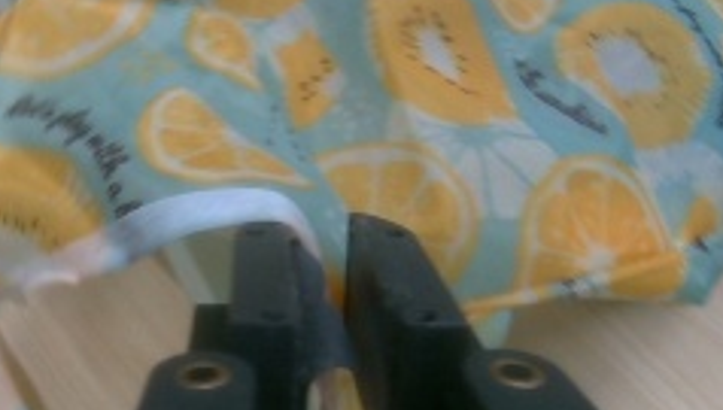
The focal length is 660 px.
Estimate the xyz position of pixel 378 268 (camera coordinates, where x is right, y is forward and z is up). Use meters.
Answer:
(0.002, 0.085, -0.008)

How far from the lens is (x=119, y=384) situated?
0.601 ft

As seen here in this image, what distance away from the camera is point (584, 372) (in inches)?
8.85

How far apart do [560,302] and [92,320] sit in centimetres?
15.6

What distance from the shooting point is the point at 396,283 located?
0.267 feet

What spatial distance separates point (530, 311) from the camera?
0.233 metres

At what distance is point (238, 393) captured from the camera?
62mm

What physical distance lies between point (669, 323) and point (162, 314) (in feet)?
0.569

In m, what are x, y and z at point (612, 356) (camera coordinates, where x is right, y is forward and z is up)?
(0.081, 0.231, -0.050)

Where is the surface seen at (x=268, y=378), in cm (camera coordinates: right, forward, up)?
(-1.0, 7.1, -1.9)

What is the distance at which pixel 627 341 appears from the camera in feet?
0.776

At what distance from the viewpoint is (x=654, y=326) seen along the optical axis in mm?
244

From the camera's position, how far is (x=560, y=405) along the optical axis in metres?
0.063

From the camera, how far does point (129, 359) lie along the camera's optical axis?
18.8cm
